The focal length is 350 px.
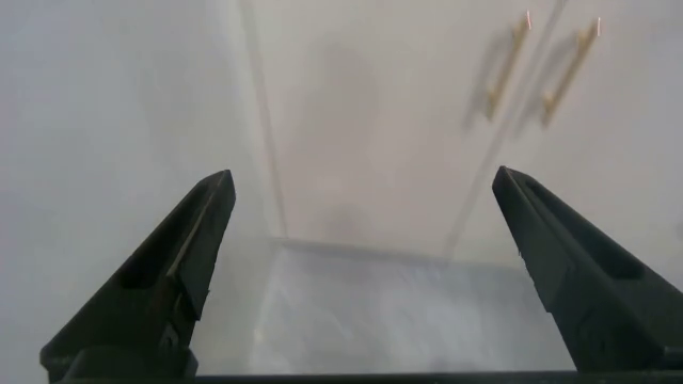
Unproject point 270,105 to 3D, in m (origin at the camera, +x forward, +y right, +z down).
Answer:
(0.552, -0.109, -0.145)

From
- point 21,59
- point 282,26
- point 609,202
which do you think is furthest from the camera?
point 609,202

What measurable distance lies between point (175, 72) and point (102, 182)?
12.8 centimetres

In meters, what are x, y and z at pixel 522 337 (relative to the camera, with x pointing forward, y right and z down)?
(0.847, 0.447, 0.346)

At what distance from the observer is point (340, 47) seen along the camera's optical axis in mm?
471

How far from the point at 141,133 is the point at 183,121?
0.206 ft

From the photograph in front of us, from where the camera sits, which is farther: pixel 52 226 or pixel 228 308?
pixel 228 308

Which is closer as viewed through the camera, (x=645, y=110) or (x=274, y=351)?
(x=645, y=110)

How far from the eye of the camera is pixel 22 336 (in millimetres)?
255

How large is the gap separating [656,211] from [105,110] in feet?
2.69

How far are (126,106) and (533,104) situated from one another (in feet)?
1.62

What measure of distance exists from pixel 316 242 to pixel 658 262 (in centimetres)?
72.6

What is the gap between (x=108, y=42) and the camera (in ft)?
0.85

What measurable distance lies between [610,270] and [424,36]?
406 mm

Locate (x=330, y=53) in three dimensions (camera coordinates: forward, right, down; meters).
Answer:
(0.481, -0.013, -0.197)

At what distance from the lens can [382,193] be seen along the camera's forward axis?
0.66 metres

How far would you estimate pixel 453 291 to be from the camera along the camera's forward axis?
35.78 inches

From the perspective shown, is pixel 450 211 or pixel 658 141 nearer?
pixel 658 141

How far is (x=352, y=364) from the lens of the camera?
2.651ft

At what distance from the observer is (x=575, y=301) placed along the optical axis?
4.02 inches

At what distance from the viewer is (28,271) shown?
0.808 feet

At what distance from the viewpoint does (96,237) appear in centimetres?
28.9

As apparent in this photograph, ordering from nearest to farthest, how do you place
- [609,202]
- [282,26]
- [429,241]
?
[282,26]
[609,202]
[429,241]
